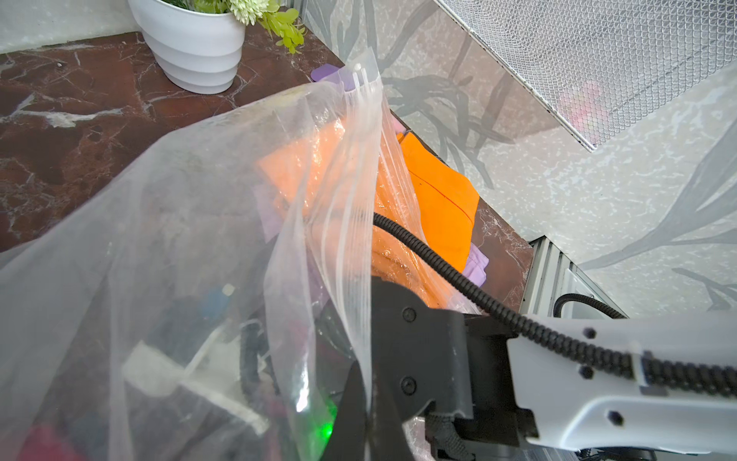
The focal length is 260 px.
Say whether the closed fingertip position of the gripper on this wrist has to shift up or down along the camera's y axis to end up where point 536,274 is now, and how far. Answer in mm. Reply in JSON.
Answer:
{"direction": "down", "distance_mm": 32}

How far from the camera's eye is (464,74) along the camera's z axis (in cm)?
47.8

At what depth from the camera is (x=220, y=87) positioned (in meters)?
0.372

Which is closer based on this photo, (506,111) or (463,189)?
(463,189)

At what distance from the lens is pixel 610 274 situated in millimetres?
529

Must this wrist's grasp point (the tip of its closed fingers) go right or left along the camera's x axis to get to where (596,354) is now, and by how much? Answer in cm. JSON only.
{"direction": "right", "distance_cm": 8.5}

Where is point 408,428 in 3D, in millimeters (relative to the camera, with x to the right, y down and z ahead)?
(27, 123, 169)

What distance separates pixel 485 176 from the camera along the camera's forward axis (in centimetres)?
56.2

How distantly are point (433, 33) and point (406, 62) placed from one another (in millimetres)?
71

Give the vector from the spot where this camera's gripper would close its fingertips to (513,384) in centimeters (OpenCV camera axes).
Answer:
(6.4, 1.3, 1.7)

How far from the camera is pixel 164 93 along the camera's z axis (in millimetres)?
344

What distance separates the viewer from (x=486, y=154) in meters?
0.536

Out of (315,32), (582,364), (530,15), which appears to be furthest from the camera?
(315,32)

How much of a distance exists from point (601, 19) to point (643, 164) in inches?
8.52

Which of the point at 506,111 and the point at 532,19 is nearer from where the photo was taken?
the point at 532,19

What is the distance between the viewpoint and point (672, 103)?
1.167 ft

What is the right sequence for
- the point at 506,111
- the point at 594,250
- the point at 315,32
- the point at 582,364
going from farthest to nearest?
the point at 315,32 → the point at 594,250 → the point at 506,111 → the point at 582,364

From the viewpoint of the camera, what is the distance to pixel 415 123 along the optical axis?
0.586 m

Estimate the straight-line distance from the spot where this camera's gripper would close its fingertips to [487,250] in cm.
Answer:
43.5

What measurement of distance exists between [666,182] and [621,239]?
117 mm

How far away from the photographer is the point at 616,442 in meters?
0.094

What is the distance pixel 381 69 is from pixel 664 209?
0.561 metres

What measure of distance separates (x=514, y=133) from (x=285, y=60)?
44.1 cm

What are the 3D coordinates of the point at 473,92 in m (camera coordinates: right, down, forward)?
(0.201, -0.242, 0.487)

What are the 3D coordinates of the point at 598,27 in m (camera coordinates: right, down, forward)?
(0.311, -0.253, 0.345)

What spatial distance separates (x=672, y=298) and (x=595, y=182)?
26.9cm

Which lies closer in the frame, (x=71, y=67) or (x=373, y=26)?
(x=71, y=67)
